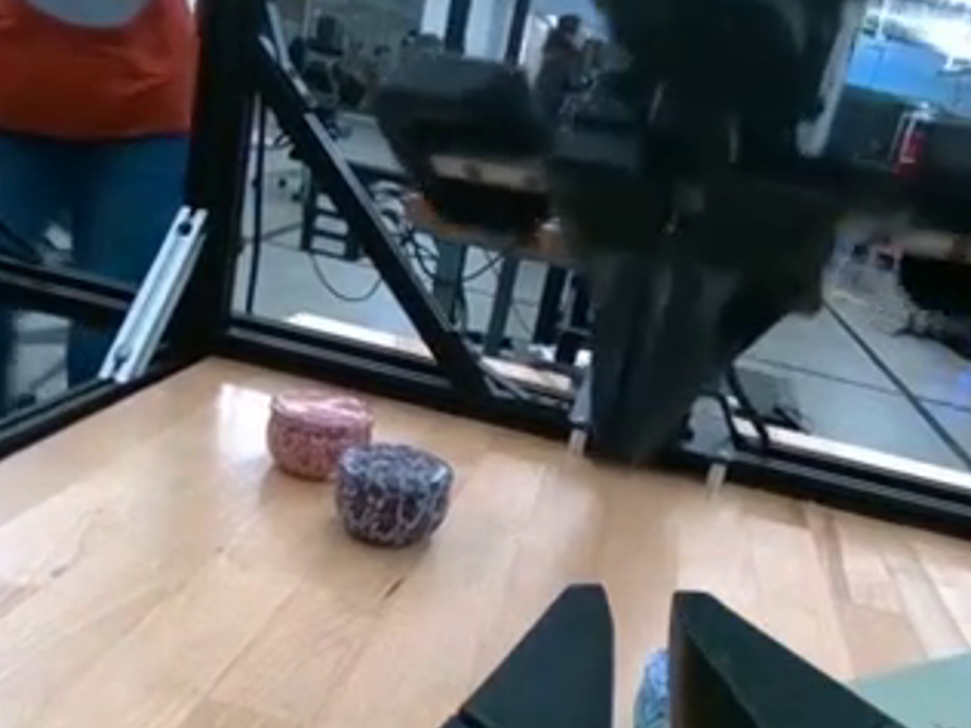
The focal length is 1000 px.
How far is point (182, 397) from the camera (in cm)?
67.6
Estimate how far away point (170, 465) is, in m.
0.571
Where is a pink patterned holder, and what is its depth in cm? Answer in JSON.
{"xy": [324, 422], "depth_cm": 58.9}
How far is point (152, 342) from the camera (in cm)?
69.6
